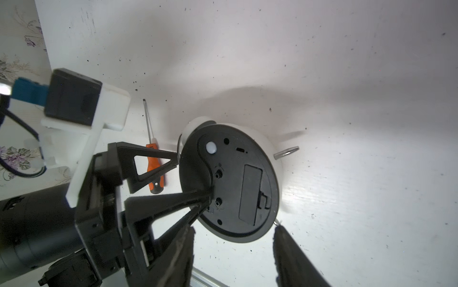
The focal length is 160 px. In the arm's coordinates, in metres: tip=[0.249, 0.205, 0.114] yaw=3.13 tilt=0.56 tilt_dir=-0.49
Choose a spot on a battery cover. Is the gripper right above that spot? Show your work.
Battery cover: at (249, 195)
Where the gripper would land: (262, 191)
Error right in the picture ~ -0.012 m
Error up in the picture ~ -0.007 m
Picture right, in the arm's axes = (cos(yaw), sin(yaw)) = (cos(3.13), sin(3.13)) = (-1.000, 0.012)
Picture up, in the arm's axes = (-sin(yaw), cos(yaw)) = (-0.012, -1.000)
Move = error right * picture right + error up * picture up = -0.012 * (-1.000, 0.012) + (-0.007) * (-0.012, -1.000) = (0.012, 0.007) m
Goal = tip + move = (0.249, 0.205) + (0.012, 0.007) = (0.261, 0.212) m
Distance to move = sqrt(0.012**2 + 0.007**2) = 0.014 m
Lined up (within 0.02 m)? 0.014 < 0.02, so yes
